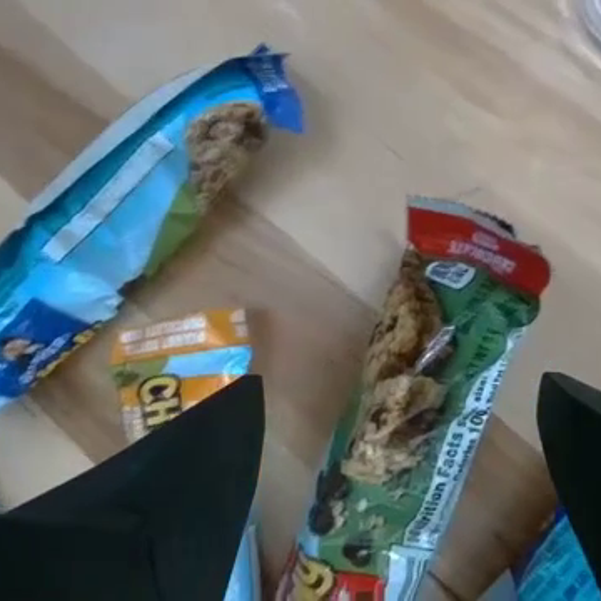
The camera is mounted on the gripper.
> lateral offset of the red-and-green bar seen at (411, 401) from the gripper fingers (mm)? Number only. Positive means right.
3
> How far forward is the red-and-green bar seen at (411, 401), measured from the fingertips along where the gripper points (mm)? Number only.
9
